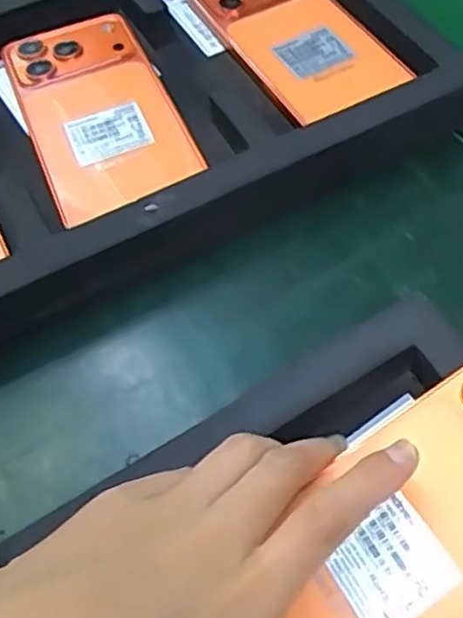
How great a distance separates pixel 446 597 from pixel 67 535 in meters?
0.119

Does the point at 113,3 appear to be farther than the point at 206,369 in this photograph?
Yes

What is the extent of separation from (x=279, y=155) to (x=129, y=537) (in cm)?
19.4

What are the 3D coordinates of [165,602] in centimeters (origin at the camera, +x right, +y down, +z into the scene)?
(-1.7, 7.9, 19.3)

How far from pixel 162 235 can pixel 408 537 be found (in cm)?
17.3

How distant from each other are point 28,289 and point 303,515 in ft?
0.554

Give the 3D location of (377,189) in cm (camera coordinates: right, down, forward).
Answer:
(7.7, -6.3, 35.1)

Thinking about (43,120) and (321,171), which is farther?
(43,120)

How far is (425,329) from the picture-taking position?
0.269 m

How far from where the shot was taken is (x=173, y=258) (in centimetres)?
33.8

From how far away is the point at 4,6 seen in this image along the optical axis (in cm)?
43.8

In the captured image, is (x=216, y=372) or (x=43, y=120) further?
(x=43, y=120)

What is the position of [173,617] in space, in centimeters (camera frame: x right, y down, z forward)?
(-1.5, 8.2, 19.1)

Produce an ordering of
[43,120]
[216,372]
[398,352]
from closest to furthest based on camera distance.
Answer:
[398,352] < [216,372] < [43,120]

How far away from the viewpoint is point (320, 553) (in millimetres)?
195

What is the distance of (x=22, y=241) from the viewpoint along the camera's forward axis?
327 millimetres

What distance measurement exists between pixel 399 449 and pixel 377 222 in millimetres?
158

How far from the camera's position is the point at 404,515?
9.15 inches

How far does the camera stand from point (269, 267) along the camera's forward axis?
338 millimetres

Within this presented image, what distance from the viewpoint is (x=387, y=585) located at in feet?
0.737

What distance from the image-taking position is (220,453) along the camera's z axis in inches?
9.19

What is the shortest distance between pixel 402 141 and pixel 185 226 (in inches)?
4.68

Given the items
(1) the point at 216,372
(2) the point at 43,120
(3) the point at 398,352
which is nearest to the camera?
(3) the point at 398,352
